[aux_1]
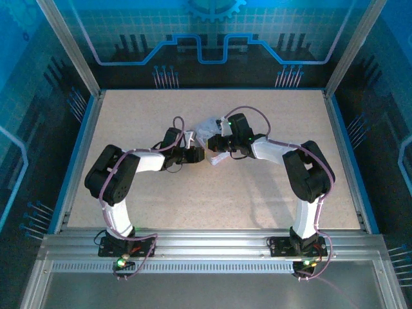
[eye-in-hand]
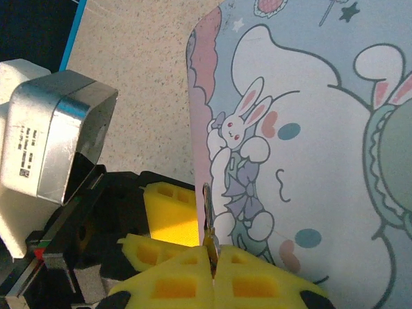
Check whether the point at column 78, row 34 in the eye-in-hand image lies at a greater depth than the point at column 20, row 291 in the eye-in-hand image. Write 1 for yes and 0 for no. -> 1
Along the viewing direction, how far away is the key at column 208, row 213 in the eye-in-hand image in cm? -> 10.3 cm
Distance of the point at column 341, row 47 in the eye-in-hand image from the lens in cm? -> 7.8 cm
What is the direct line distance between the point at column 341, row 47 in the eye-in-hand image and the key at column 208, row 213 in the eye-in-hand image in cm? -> 7.0 cm
